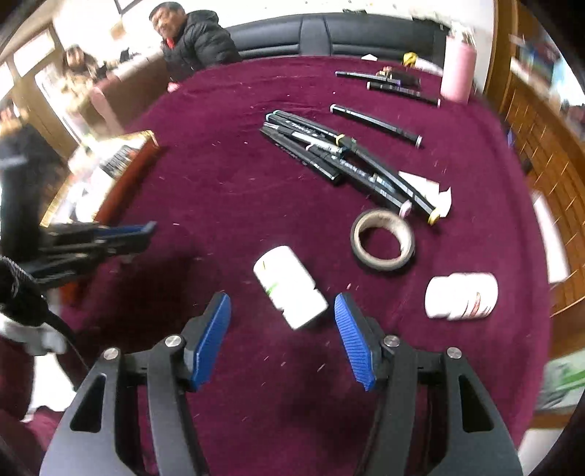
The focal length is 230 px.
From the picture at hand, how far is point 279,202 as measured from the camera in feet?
0.764

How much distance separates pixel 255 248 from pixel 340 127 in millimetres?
210

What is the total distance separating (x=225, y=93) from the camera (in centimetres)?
41.9

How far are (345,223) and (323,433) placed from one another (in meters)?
0.184

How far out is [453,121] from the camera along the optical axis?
260 millimetres

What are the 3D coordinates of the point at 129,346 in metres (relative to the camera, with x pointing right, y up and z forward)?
(-0.160, -0.111, 0.178)

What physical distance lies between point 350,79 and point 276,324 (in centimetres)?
47.2

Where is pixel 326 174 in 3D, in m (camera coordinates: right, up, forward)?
(0.047, 0.071, 0.227)

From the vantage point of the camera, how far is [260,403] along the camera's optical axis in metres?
0.141

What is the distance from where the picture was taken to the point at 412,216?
195 mm

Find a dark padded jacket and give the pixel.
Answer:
[201, 40]

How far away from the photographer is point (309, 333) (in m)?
0.164

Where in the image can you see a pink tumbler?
(457, 73)

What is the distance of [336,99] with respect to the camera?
325mm

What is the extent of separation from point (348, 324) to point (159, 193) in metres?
0.297

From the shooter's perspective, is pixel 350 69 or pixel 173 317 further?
pixel 350 69

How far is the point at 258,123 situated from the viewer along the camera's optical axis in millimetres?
320

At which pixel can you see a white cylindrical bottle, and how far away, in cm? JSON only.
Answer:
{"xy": [291, 287], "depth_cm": 15.8}

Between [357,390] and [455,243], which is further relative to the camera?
[455,243]

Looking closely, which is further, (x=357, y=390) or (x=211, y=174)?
(x=211, y=174)
